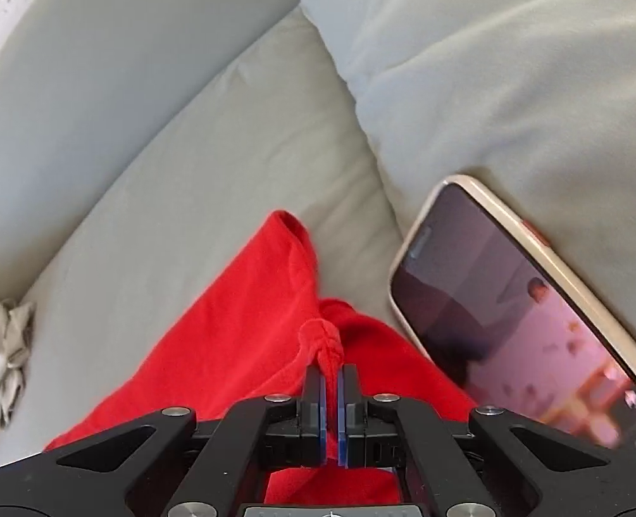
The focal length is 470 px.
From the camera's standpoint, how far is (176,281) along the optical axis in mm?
398

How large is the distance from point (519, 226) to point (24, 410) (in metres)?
0.64

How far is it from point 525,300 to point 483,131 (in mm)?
80

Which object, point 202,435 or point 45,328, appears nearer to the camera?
point 202,435

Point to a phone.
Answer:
[536, 321]

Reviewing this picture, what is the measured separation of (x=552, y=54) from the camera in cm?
17.0

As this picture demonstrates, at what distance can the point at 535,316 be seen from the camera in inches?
6.79

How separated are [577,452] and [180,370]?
0.922 feet

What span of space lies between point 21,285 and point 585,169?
867mm

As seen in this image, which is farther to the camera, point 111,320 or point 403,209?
point 111,320

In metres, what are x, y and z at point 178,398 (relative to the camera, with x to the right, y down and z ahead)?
(-0.095, 0.094, 0.301)

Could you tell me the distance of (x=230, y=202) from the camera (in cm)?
39.3

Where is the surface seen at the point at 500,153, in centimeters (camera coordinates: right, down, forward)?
(8.0, -4.7, 19.6)

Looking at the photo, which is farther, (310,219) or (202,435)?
(310,219)

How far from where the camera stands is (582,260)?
159 millimetres

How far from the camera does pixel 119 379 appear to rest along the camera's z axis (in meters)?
0.40

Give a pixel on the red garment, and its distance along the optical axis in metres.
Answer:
(257,315), 0.285 metres

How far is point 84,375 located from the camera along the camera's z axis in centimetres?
45.2

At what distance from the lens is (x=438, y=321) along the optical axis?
22.0 cm

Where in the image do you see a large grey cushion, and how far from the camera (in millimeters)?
(580, 30), 159 millimeters
